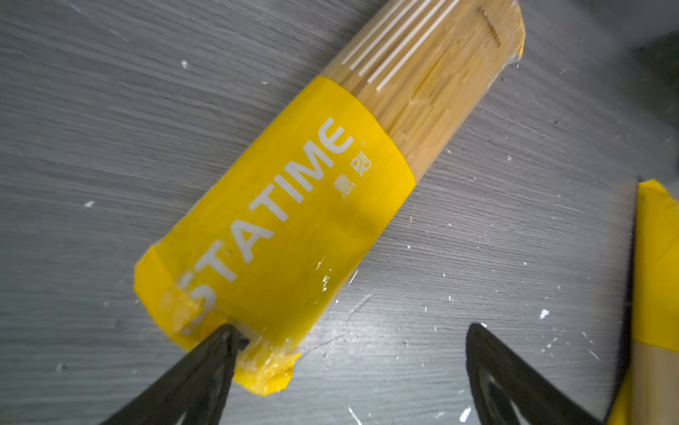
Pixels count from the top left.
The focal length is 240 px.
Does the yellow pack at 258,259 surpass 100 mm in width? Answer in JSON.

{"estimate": false}

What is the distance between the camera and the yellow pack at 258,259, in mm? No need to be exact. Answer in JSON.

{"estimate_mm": 98}

